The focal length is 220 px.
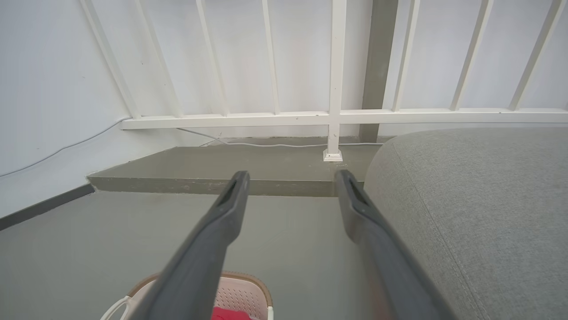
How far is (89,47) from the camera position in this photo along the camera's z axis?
727 millimetres

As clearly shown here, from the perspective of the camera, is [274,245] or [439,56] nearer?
[274,245]

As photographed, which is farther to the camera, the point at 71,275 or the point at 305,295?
the point at 71,275

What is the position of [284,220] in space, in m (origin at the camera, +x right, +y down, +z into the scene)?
(0.004, 0.198, 0.701)

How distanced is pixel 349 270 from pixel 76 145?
3.497 ft

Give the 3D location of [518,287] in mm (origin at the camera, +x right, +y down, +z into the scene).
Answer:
(213, 116, 183)

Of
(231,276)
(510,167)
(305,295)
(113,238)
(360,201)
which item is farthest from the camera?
(113,238)

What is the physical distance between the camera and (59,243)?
2.287 ft

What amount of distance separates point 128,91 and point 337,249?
917 millimetres

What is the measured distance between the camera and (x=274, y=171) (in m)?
0.811

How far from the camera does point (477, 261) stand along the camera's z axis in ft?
0.709

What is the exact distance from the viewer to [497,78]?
715 millimetres

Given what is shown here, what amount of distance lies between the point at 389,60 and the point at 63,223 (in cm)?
135.5

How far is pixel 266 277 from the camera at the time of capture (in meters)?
0.551

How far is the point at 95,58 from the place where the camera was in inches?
29.54

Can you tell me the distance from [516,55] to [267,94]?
2.931 feet

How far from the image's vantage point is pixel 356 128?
3.313 ft

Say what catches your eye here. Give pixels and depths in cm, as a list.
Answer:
- basket (239, 293): 43.3 cm
